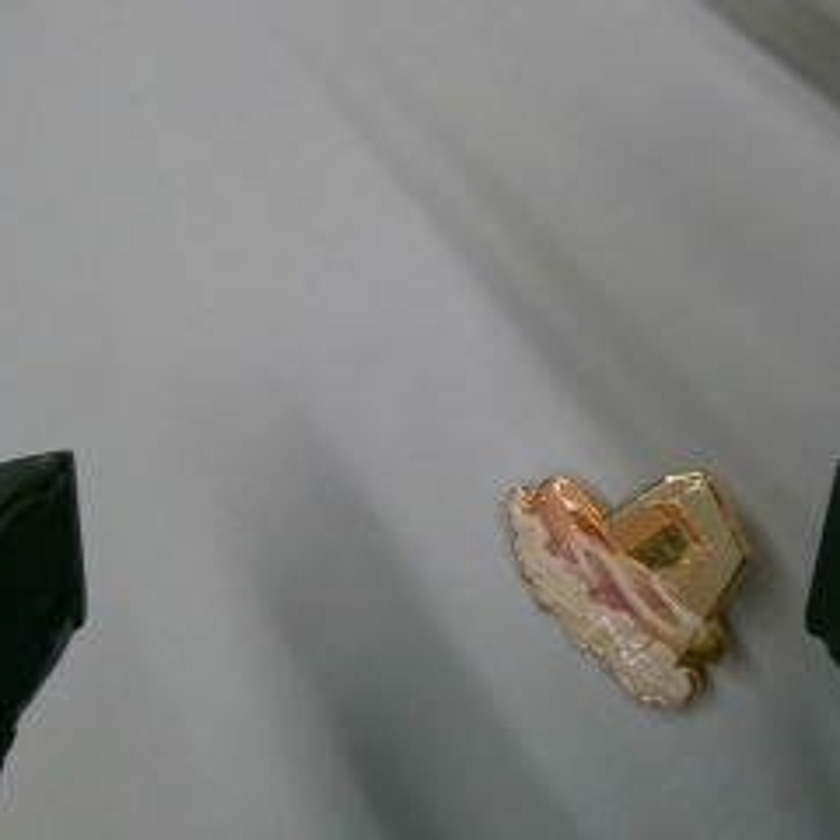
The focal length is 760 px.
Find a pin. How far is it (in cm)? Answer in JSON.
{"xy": [631, 568], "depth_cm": 11.1}
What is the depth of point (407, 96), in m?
0.163
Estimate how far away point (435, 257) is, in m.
0.146
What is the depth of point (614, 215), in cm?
13.9
